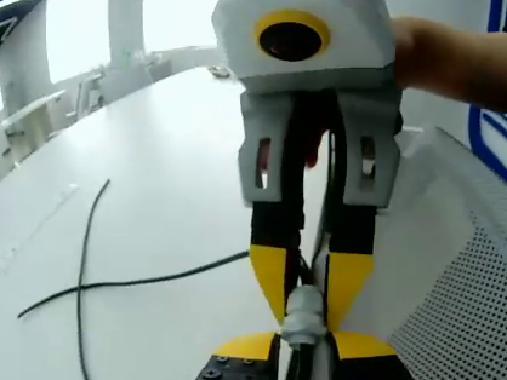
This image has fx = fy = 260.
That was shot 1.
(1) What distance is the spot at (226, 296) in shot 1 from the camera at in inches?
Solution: 12.0 in
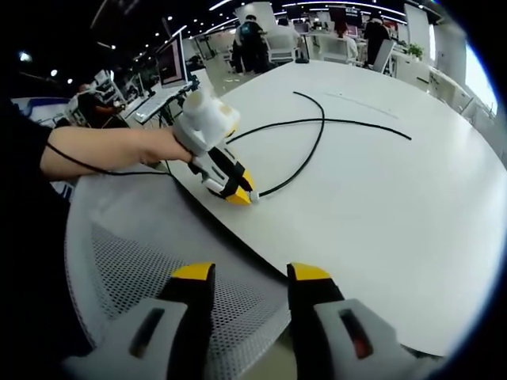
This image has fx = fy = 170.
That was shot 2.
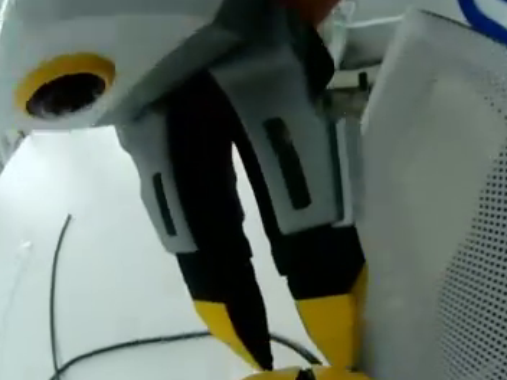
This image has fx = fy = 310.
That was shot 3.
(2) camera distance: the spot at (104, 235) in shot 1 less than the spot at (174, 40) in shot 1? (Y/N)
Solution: Y
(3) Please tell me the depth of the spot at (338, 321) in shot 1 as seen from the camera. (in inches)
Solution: 4.3 in
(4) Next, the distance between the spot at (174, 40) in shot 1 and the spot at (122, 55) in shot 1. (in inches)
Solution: 27.8 in
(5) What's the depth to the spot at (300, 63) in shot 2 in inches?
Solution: 33.7 in
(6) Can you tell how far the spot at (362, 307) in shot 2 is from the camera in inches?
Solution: 1.9 in
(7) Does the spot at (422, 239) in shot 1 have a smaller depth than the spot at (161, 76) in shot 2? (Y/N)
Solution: Y
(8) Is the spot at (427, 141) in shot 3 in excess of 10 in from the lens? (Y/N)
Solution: N
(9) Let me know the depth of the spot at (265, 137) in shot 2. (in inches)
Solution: 16.9 in
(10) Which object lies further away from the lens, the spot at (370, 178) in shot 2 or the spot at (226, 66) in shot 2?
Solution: the spot at (226, 66) in shot 2
